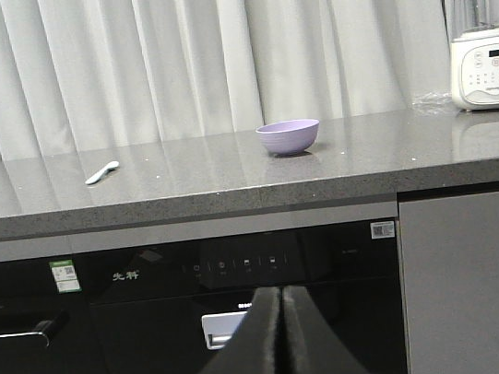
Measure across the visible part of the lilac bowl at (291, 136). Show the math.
Real span ~ 11.5 cm
Edge pixels: (261, 141), (316, 133)
Apparent span = sqrt((316 - 261)**2 + (141 - 133)**2) = 56 px
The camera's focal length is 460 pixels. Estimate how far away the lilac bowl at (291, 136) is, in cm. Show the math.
Depth = focal length * real span / apparent span = 460 * 11.5 / 56 = 94.5 cm
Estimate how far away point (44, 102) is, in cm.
140.8
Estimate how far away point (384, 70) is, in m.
1.30
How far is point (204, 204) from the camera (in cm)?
78.2
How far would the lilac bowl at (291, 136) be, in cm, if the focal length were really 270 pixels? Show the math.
Depth = focal length * real span / apparent span = 270 * 11.5 / 56 = 55.4 cm
